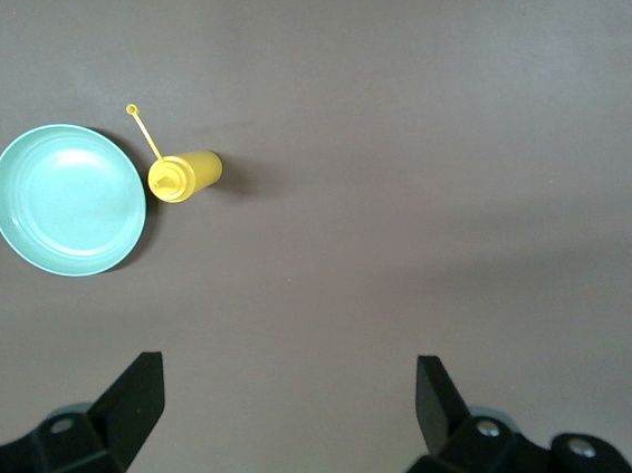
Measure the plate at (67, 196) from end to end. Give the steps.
Physical span ≈ 19.8 cm
Edges: (11, 144), (124, 257)
Span in the image = √((124 - 11)² + (257 - 144)²) = 160 px
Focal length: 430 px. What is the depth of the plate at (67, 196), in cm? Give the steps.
Depth = focal length × physical span / span in the image = 430 × 19.8 / 160 = 53.2 cm
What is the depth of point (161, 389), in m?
0.153
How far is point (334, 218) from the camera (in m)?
0.585
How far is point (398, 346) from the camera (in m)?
0.617
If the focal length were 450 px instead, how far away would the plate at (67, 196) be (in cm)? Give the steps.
Depth = focal length × physical span / span in the image = 450 × 19.8 / 160 = 55.7 cm
